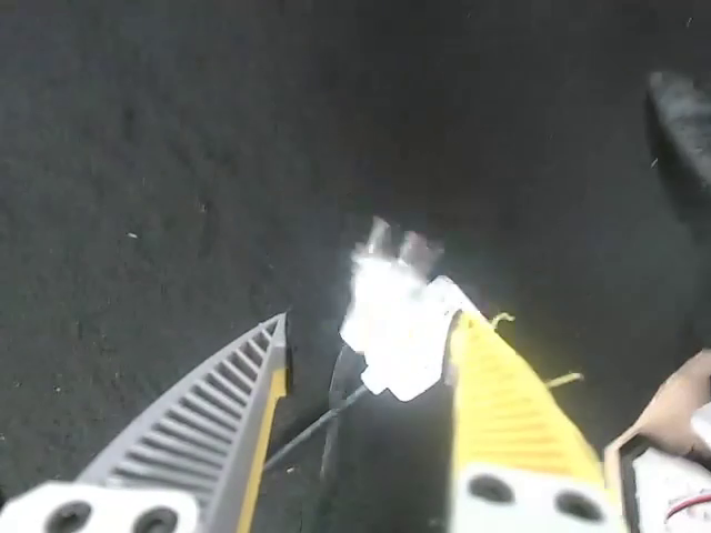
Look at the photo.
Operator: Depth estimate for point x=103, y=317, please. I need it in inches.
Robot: approx. 9.1 in
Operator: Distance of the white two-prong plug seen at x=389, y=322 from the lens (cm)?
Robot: approx. 22.8 cm
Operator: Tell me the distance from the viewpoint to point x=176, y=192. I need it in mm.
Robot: approx. 227 mm
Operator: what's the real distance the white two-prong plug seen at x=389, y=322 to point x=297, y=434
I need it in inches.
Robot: approx. 2.6 in
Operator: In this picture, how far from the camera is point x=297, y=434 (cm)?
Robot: approx. 23.3 cm
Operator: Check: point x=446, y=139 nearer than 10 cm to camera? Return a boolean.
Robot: false
